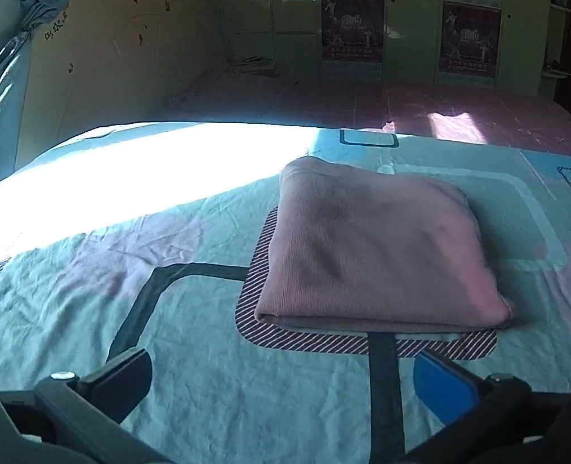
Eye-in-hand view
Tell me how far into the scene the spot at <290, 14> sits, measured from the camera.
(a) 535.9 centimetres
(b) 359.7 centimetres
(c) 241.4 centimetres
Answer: c
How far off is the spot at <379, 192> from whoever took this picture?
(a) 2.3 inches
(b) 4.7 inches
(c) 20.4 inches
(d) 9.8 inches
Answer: c
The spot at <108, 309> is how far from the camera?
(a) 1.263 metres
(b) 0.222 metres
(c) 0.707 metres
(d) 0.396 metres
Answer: d
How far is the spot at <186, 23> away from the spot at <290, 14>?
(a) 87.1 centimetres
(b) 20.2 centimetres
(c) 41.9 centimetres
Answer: a
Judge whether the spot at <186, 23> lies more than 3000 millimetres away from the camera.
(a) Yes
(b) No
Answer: b
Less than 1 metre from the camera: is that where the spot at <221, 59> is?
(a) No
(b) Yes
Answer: a
